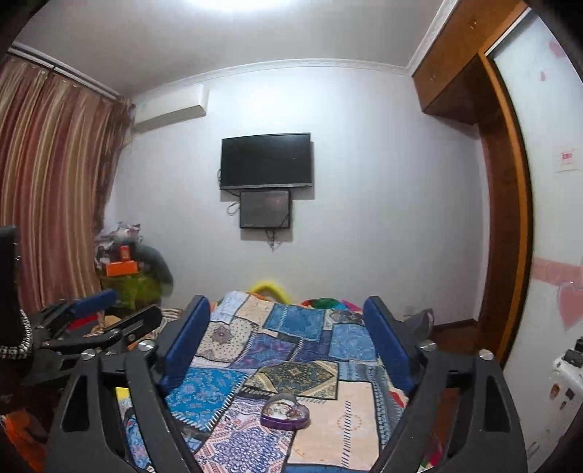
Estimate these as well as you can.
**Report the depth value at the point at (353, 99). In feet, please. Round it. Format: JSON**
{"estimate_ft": 5}

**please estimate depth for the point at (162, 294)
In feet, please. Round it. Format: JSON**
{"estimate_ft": 6}

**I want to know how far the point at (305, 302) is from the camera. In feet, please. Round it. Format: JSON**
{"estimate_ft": 4}

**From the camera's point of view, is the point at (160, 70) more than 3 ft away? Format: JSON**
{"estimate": true}

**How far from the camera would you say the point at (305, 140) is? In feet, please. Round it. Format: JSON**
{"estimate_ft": 5}

